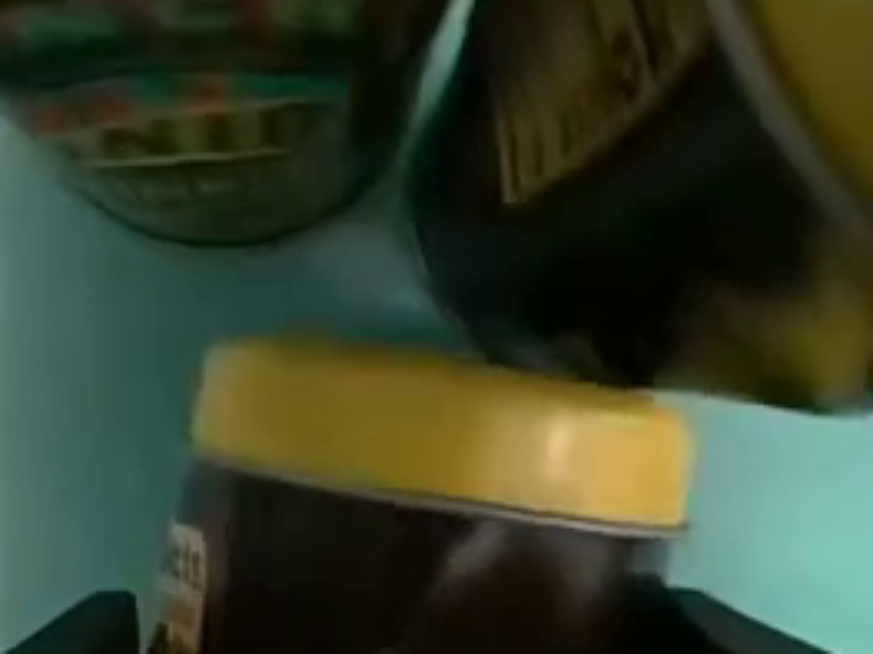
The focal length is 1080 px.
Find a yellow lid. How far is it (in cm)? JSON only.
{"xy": [343, 416], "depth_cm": 8.4}
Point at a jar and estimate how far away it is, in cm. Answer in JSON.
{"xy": [433, 502], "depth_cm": 8.2}
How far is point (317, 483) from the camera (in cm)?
8.5
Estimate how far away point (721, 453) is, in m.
0.137
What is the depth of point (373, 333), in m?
0.137
